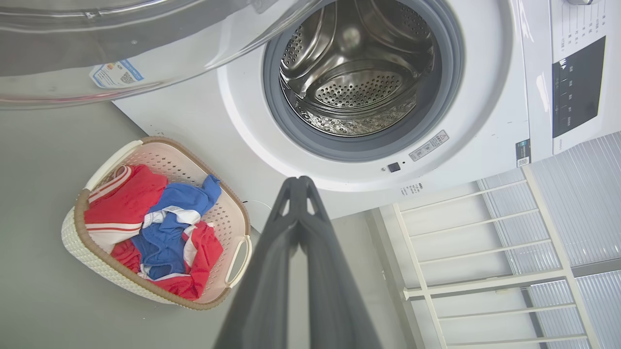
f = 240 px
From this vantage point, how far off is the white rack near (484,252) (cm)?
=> About 142.2 centimetres
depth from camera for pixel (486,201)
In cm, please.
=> About 156.9 centimetres
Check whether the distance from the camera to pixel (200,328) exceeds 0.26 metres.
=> Yes
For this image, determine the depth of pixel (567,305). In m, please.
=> About 1.140 metres
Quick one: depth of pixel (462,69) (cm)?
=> About 38.7 centimetres
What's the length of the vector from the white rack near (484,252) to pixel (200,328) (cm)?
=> About 160.8 centimetres
